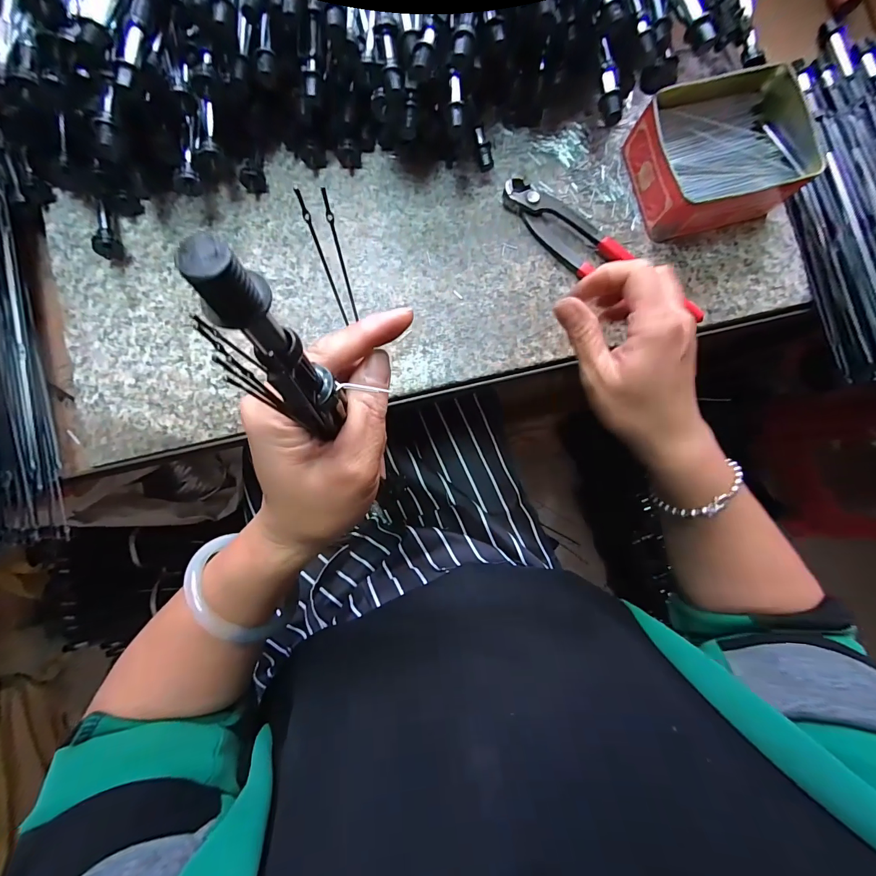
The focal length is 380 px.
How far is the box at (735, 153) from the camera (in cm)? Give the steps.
Opposite edges: (627, 173), (814, 125)
True span ≈ 15.9 cm
Span in the image = √((814 − 627)² + (173 − 125)²) = 193 px
Depth = focal length × true span ÷ span in the image = 380 × 15.9 ÷ 193 = 31.3 cm
